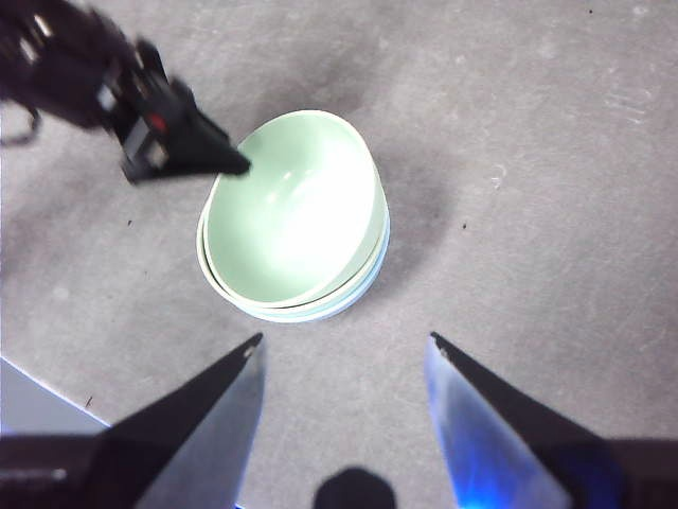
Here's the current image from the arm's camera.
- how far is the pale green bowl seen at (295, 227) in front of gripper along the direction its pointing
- Around 0.250 m to go.
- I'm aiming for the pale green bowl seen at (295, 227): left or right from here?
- left
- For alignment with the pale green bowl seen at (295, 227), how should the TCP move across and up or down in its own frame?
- Move 0.042 m to the left and 0.047 m down.
